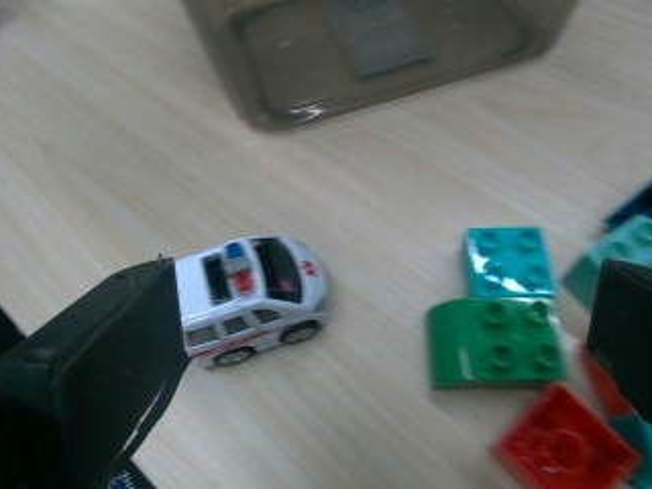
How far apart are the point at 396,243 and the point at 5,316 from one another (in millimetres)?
187

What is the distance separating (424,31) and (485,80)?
53mm

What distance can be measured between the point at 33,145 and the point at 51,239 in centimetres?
7.1

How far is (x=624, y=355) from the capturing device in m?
0.07

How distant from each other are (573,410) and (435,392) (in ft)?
0.16

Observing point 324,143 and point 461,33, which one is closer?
point 324,143

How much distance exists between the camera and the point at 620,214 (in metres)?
0.19

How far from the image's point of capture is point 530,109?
0.24 metres

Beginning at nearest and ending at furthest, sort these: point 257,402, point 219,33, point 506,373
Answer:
point 506,373 < point 257,402 < point 219,33

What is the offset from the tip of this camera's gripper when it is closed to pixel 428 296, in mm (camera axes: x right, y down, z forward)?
(32, 16, 82)

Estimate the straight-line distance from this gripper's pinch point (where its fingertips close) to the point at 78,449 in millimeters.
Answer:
73

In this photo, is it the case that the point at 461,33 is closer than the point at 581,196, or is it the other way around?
the point at 581,196

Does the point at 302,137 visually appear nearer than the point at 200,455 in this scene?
No

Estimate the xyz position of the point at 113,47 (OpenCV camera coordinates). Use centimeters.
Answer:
(-14.1, -13.0, 29.8)

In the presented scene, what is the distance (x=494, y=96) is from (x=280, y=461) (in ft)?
0.70

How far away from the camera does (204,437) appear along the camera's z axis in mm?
175

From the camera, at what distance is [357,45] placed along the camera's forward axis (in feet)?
0.89

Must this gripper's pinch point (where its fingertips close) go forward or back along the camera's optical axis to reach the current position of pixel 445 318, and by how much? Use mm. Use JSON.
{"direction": "forward", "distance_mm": 60}

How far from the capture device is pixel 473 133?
0.23 metres

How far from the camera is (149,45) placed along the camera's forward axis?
295 millimetres

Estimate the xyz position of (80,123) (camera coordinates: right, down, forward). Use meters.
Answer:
(-0.144, -0.072, 0.267)

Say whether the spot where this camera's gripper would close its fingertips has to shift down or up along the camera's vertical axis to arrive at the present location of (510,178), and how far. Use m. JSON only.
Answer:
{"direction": "up", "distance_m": 0.040}

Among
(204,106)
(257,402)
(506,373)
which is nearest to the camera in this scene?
(506,373)

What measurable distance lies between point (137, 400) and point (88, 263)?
171 millimetres

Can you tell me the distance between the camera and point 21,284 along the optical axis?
217 mm

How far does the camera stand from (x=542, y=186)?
21.4 cm

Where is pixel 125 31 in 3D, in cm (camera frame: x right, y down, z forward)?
(-13.6, -14.5, 30.6)
